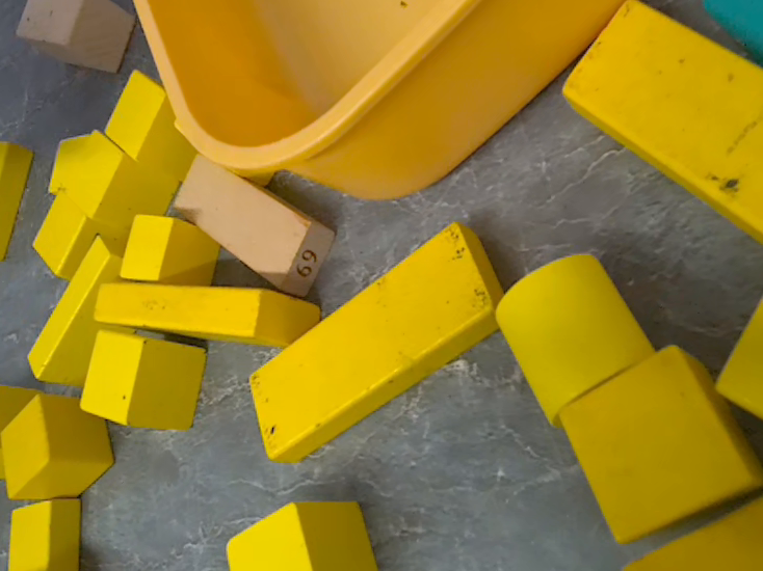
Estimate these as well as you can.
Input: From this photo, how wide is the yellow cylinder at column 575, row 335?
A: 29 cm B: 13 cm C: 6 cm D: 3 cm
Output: D
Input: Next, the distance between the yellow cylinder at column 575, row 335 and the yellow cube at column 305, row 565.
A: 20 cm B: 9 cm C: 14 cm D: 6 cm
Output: B
